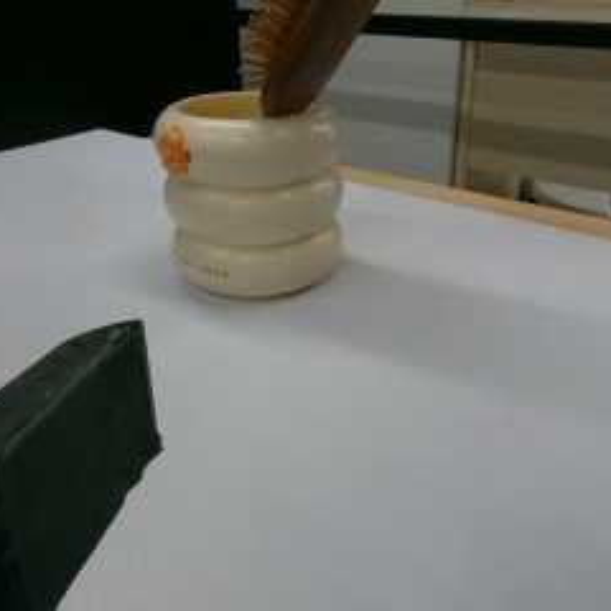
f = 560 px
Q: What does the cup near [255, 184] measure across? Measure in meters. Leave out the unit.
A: 0.097
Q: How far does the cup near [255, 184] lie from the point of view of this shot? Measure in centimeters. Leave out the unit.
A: 27.9
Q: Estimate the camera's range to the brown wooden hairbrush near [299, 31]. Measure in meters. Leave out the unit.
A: 0.243
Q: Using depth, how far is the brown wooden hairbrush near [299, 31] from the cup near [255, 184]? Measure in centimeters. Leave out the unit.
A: 7.5
